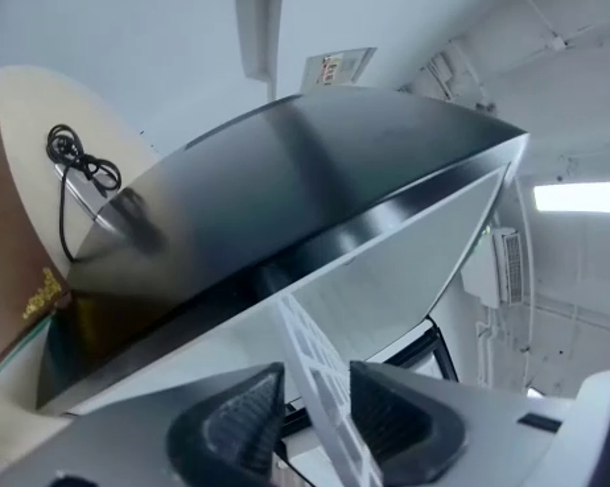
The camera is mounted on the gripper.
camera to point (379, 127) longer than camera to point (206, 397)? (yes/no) yes
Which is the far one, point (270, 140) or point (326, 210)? The more distant is point (270, 140).
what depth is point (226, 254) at The depth is 83 millimeters.
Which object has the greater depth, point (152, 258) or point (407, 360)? Point (407, 360) sits farther back.
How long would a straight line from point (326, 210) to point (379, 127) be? About 94 millimeters, straight-line.
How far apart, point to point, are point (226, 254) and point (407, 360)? 426 millimeters or so.
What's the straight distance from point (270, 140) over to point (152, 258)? I get 128 millimeters.
